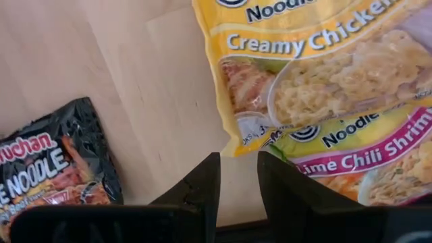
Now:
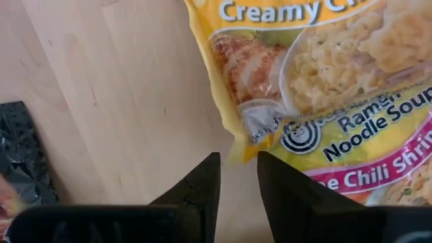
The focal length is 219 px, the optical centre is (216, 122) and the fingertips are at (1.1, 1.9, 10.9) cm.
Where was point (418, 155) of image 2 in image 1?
[408, 140]
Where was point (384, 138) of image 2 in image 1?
[376, 127]
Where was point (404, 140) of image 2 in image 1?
[394, 129]
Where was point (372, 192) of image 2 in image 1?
[367, 172]
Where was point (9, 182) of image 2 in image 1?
[82, 157]
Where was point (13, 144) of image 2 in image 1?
[83, 129]
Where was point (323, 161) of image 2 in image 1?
[323, 147]
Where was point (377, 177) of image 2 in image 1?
[371, 159]
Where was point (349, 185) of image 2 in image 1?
[347, 166]
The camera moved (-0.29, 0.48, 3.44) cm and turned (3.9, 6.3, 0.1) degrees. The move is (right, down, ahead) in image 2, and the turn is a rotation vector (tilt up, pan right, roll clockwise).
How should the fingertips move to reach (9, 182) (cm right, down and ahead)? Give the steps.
Same point in image 1: (82, 157)
Lens distortion: small
Corrected for the turn = (82, 157) rotated by (-3.9, -6.3, -0.1) degrees = (44, 176)
Shift in x = 44 - 9 = 35 px
Pixels from centre = 44 - 216 = -172 px
Depth = (focal length * move right - pixels from centre * move ahead) / shift = (219 * (-0.29) - (-172) * 3.44) / 35 = (-63.51 - (-591.68)) / 35 = 528.17 / 35 = 15.1 cm
Right of the camera ≈ -14.5 cm
Down from the camera ≈ 4.2 cm
Offset = (right, down, depth) - fingertips = (-14.5, 4.2, 15.1) - (1.1, 1.9, 10.9) = (-15.6, 2.3, 4.2) cm
Between the fingers? no
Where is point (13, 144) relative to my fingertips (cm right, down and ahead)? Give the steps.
Same point in image 1: (83, 129)
Lens distortion: small
Corrected for the turn = (83, 129) rotated by (-3.9, -6.3, -0.1) degrees = (47, 145)
Shift in x = 47 - 13 = 34 px
Pixels from centre = 47 - 216 = -169 px
Depth = (focal length * move right - pixels from centre * move ahead) / shift = (219 * (-0.29) - (-169) * 3.44) / 34 = (-63.51 - (-581.36)) / 34 = 517.85 / 34 = 15.2 cm
Right of the camera ≈ -14.3 cm
Down from the camera ≈ 1.5 cm
Offset = (right, down, depth) - fingertips = (-14.3, 1.5, 15.2) - (1.1, 1.9, 10.9) = (-15.4, -0.4, 4.3) cm
Between the fingers? no
